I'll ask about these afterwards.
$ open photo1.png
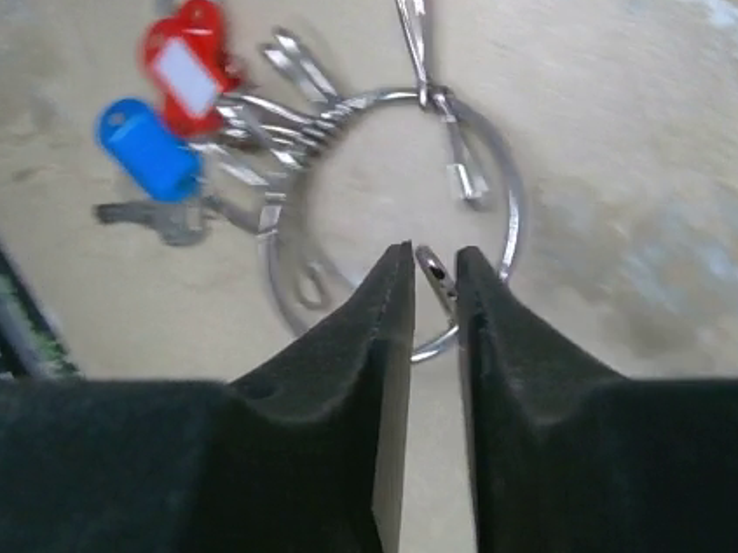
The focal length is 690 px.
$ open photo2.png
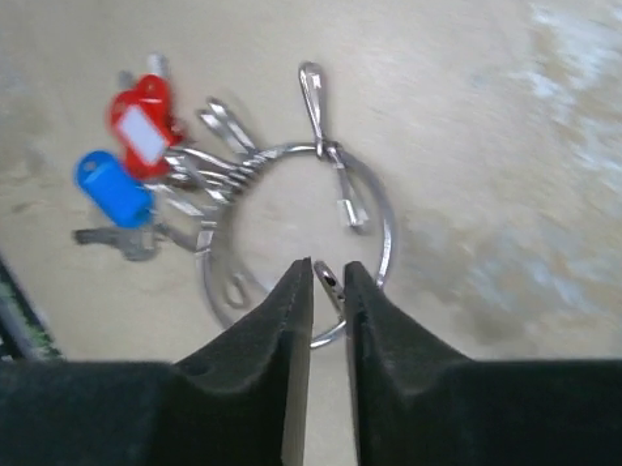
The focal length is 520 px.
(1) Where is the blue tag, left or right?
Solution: left
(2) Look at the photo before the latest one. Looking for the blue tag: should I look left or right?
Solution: left
